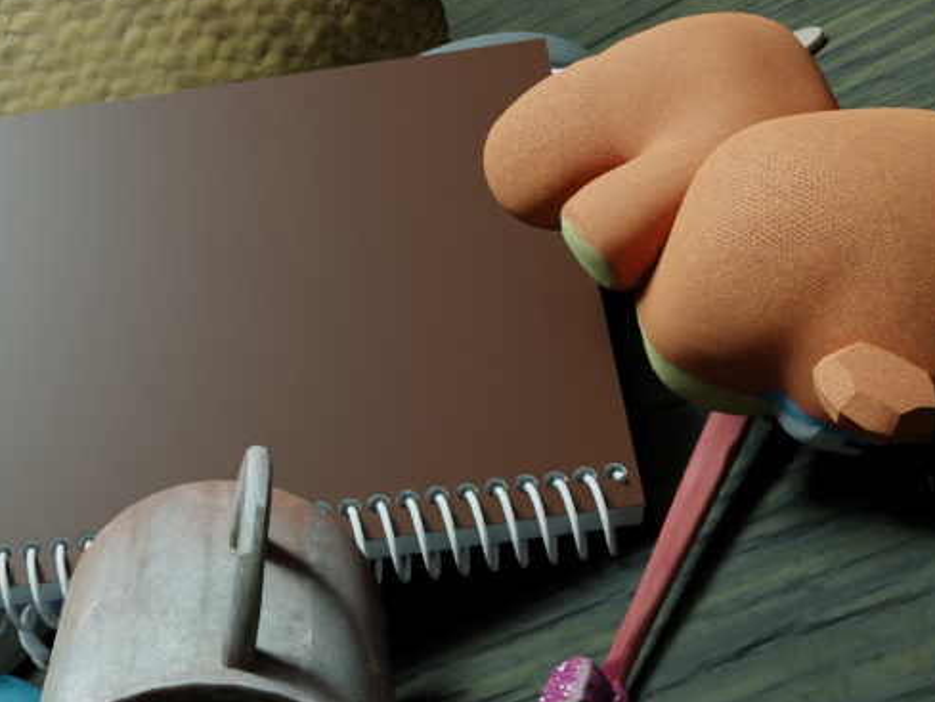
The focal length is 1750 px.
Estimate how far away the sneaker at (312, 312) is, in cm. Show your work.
Opposite edges: (0, 404), (598, 291)
True span across the view ≈ 19.9 cm
Span in pixels = √((598 − 0)² + (404 − 291)²) = 609 px
Depth = focal length × true span / span in pixels = 1750 × 19.9 / 609 = 57.2 cm
